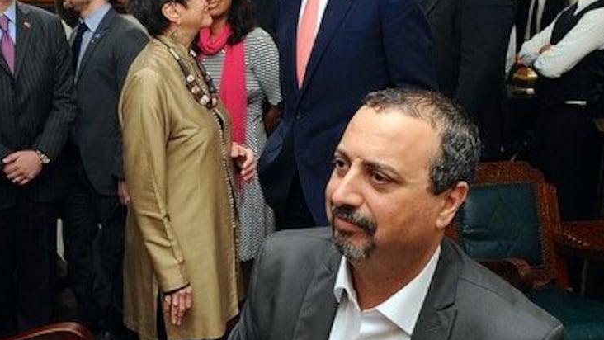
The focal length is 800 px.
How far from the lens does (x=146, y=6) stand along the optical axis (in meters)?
2.23

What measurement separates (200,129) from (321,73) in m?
0.41

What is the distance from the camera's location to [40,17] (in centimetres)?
300

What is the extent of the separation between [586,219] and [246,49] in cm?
226

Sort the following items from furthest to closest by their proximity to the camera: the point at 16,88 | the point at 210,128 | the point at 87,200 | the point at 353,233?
the point at 87,200
the point at 16,88
the point at 210,128
the point at 353,233

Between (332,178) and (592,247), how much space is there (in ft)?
6.55

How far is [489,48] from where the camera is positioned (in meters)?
3.16

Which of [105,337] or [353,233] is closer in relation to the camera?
[353,233]

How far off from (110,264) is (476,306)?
238 centimetres

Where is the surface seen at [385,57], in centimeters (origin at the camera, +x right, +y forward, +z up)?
(25, 235, 33)

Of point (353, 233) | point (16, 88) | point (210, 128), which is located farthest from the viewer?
point (16, 88)

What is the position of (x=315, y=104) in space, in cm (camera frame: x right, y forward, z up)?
(4, 240, 20)

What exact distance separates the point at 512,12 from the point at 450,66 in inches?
12.8

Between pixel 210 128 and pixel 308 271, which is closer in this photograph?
pixel 308 271

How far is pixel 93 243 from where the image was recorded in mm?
3448

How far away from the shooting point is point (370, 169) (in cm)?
137

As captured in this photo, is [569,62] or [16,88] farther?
[569,62]

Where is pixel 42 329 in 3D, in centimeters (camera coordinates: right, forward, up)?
(-66, 203, -40)

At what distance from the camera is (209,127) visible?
7.35ft

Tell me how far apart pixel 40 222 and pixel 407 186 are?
2081 millimetres

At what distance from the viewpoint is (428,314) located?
139cm

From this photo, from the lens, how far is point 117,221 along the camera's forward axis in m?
3.38

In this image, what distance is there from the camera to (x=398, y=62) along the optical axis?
7.61 feet
